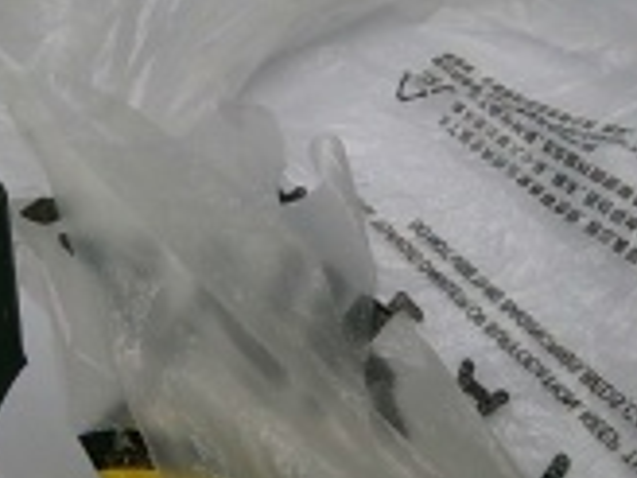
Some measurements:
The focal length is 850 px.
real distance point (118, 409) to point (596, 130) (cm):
14
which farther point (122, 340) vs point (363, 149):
point (363, 149)
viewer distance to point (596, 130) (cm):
22
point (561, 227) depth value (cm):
20
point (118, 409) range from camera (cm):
13
